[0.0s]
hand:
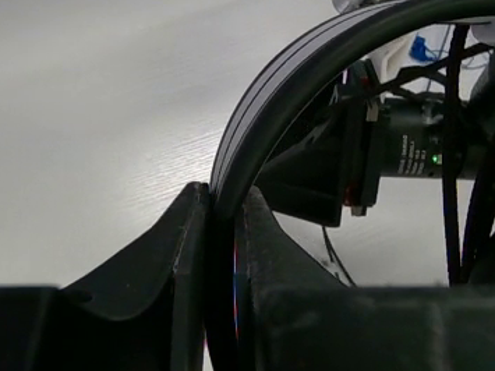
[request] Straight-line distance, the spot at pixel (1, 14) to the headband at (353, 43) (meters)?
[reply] 0.513m
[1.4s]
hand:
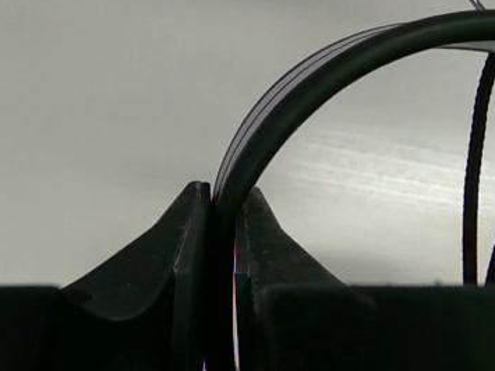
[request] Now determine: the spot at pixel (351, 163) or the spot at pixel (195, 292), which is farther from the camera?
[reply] The spot at pixel (351, 163)
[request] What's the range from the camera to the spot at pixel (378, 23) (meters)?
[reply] 0.423m
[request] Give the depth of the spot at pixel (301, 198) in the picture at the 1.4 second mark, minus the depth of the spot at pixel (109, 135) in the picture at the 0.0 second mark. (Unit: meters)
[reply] -0.120m
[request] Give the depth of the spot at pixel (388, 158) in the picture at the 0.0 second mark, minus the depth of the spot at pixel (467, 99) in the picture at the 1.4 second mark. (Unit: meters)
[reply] -0.059m
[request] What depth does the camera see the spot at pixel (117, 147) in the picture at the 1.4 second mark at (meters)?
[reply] 0.400m
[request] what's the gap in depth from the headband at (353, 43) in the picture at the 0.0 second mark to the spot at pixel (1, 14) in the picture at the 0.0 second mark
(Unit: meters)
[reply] 0.412m
